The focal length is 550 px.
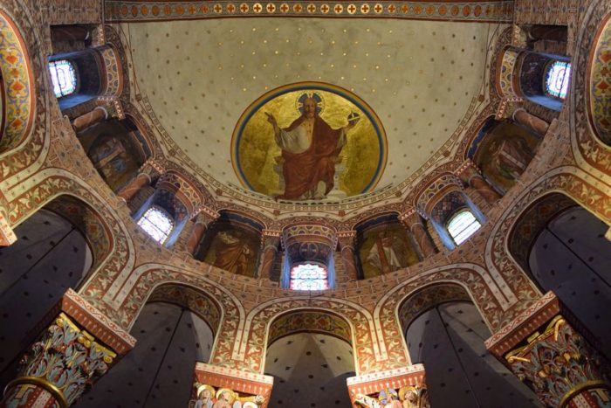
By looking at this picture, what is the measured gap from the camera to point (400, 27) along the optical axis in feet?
60.0

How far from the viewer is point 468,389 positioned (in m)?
13.4

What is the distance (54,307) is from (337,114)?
12.5 metres

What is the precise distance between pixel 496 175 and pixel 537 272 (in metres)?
3.71

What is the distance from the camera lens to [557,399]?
355 inches

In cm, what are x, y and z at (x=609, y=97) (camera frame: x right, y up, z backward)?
(577, 202, -1046)

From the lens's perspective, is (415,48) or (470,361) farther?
(415,48)

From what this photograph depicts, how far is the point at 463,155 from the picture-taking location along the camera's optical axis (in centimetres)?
1644

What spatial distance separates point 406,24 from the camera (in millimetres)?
18188

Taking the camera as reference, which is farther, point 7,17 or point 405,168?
point 405,168

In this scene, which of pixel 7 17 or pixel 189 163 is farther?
pixel 189 163

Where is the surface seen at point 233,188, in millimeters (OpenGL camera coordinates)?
(-2297, 501, -17578)

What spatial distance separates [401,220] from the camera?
16.3 metres

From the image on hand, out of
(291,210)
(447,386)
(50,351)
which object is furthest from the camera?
(291,210)

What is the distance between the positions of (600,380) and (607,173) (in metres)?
3.78

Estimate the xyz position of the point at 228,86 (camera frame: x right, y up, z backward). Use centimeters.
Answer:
(-272, 412, -1941)

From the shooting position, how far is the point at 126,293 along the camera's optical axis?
11672 mm

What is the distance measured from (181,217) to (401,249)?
21.2ft

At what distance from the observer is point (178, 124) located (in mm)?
18094

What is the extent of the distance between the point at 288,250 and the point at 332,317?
3659mm

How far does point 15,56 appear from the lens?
34.7ft

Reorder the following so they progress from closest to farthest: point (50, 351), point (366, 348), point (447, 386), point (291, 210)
point (50, 351)
point (366, 348)
point (447, 386)
point (291, 210)

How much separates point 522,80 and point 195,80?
1042cm
